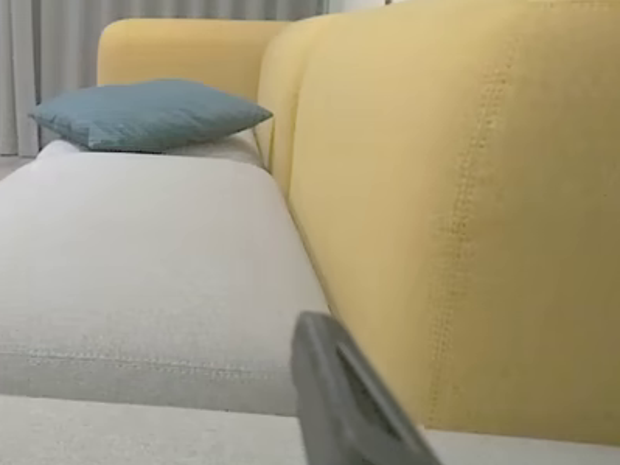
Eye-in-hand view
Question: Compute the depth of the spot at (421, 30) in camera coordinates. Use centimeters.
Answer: It's roughly 78.6 centimeters from the lens.

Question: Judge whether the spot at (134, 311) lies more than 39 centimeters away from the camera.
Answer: Yes.

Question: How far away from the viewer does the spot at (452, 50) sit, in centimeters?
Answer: That's 66.9 centimeters.

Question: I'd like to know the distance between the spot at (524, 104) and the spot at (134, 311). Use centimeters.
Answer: 37.3 centimeters

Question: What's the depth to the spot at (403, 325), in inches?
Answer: About 26.8 inches.

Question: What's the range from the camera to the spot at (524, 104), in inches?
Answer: Its depth is about 23.6 inches.

